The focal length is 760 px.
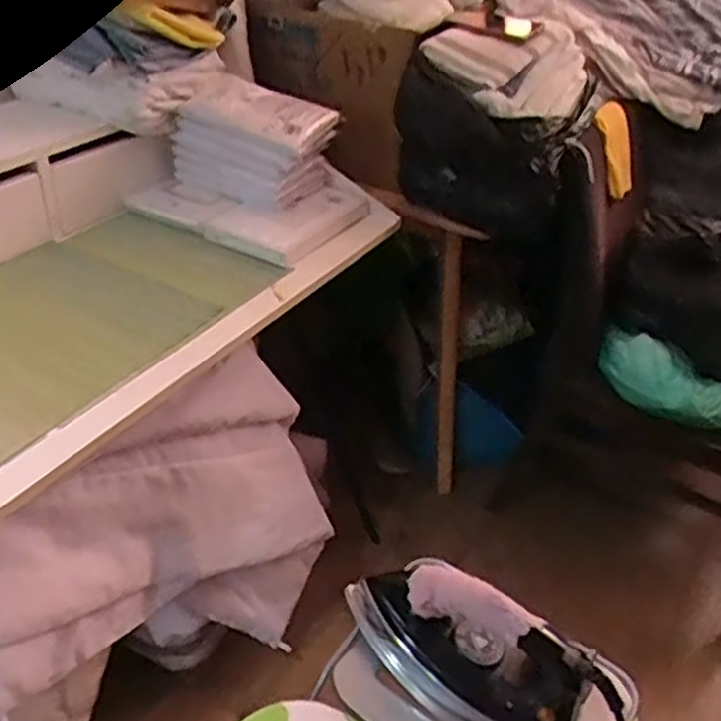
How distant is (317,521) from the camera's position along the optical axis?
4.340 feet

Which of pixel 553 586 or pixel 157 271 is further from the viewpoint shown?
pixel 553 586

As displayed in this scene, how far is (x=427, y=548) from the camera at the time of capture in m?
1.875

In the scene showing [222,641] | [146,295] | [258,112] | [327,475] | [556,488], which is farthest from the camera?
[556,488]

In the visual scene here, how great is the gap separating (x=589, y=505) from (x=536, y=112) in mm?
935

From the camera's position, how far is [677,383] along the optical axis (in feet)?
4.408

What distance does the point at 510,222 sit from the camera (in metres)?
1.330

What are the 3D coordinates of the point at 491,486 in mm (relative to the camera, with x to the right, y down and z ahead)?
(298, 287, 1740)

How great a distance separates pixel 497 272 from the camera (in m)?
1.449

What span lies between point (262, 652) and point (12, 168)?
0.906m

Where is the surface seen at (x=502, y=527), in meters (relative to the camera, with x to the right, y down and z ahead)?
(0.327, 0.387, 1.763)

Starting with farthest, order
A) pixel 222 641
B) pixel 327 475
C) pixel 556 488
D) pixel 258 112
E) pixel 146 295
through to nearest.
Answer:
pixel 556 488 > pixel 327 475 > pixel 222 641 > pixel 258 112 > pixel 146 295

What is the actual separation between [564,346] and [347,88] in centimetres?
64.9

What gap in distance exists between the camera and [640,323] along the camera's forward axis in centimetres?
150.4

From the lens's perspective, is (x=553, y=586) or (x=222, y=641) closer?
(x=222, y=641)

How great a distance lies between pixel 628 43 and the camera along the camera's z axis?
1409 mm

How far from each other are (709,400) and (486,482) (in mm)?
552

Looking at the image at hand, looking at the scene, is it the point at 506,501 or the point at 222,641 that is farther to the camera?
the point at 506,501

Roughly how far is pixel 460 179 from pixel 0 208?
0.712 meters

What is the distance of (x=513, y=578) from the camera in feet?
5.974

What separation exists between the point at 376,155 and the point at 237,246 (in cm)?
38.2

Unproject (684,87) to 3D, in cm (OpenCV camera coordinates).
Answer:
(60.4, -50.8, 142.1)

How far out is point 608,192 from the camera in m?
1.385
